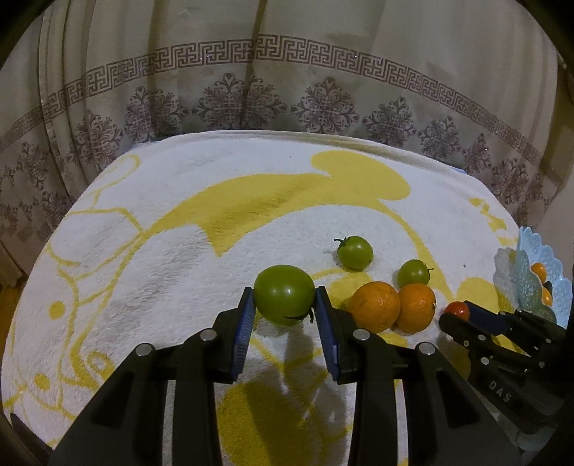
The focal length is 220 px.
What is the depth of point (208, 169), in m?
0.256
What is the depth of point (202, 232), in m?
0.183
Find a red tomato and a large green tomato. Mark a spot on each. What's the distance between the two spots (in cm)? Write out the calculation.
Red tomato: at (457, 308), depth ≈ 14.1 cm
Large green tomato: at (283, 291), depth ≈ 10.8 cm
Offset across the image ≈ 15.4 cm
Depth offset = 14.1 − 10.8 = 3.3 cm
Straight-line distance = √(offset across the image² + depth offset²) = √(15.4² + 3.3²) = 15.7 cm
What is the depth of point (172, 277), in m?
0.155
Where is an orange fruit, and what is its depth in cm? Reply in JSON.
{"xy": [373, 306], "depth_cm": 12.9}
